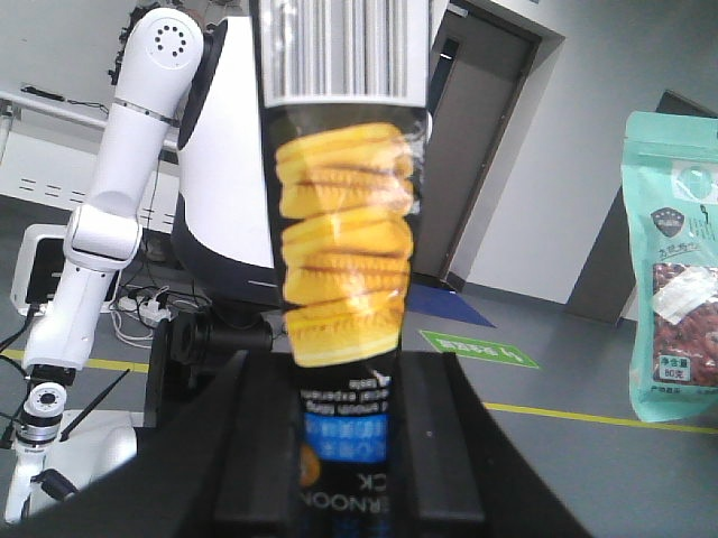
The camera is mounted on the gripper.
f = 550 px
Query: I'd like the distance from the camera to pixel (110, 170). Roughly is fine.
Result: 0.79 m.
Query: What's the z-distance of pixel (71, 291) from the camera? Roughly is fine.
Result: 0.81 m.
Query: Between pixel (256, 168) and pixel (343, 156), which is nearer the lens?
Result: Pixel (343, 156).
